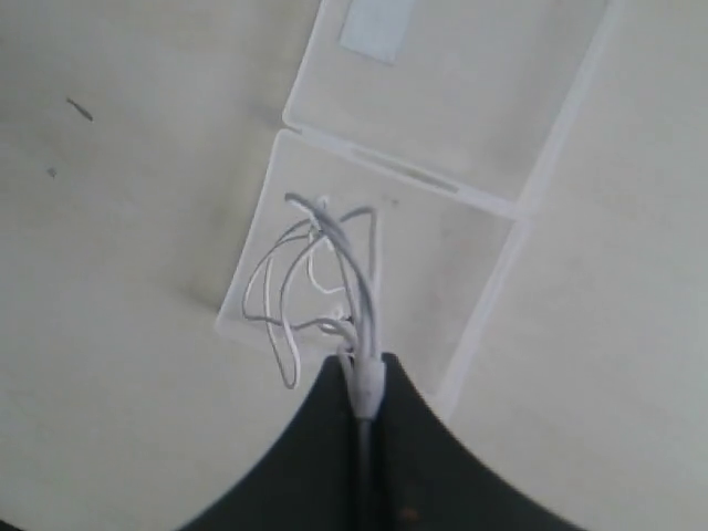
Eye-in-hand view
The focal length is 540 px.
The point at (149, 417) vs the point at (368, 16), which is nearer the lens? That's the point at (368, 16).
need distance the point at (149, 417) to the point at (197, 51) My estimate is 17.7 cm.
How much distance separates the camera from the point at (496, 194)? The point at (496, 194) sits about 23.9 cm away.
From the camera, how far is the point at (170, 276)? It's 25.9 cm away.
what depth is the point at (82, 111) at 24.9 cm.
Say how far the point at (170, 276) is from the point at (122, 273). Close to 2.4 cm.
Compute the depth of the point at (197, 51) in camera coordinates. 24.0 cm, roughly.
